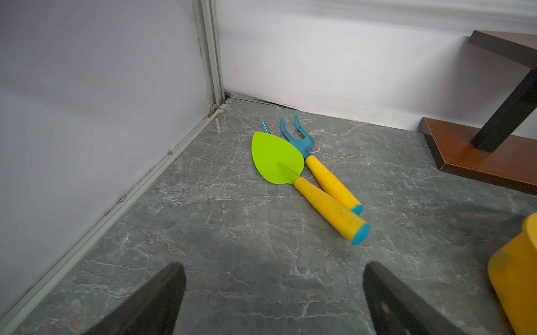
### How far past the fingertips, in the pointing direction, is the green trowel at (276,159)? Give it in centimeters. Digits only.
20.2

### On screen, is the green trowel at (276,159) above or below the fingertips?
Above.

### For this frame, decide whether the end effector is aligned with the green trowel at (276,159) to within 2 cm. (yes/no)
No.

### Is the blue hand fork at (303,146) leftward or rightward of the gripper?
right

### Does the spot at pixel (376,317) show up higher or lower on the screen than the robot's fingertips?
Lower.

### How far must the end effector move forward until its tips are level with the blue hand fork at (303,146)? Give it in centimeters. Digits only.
23.3

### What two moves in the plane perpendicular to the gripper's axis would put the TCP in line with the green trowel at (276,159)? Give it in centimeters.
1.0 right; 3.6 down

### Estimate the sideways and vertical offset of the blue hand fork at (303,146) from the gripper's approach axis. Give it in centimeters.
5.5 right; 2.8 down

